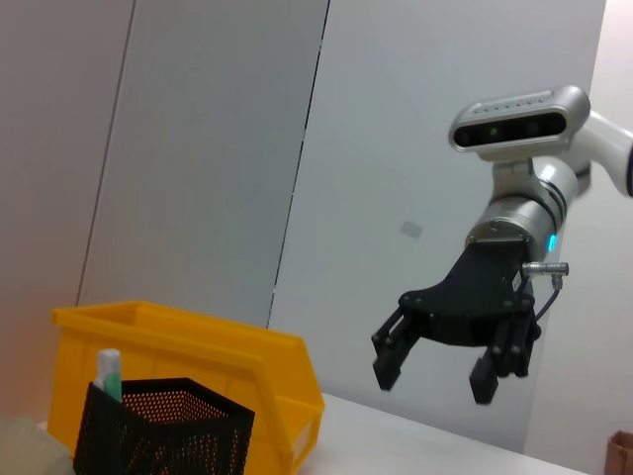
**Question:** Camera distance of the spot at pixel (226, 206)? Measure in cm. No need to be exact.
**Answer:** 78cm

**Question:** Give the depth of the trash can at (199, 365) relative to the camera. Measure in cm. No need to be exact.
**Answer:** 47cm

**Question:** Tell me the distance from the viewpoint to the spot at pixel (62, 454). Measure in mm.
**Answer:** 377mm

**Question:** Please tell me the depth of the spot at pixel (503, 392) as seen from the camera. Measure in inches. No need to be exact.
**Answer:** 32in

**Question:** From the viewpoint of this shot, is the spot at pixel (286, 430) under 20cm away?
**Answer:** no

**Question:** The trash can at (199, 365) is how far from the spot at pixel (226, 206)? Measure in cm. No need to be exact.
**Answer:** 35cm

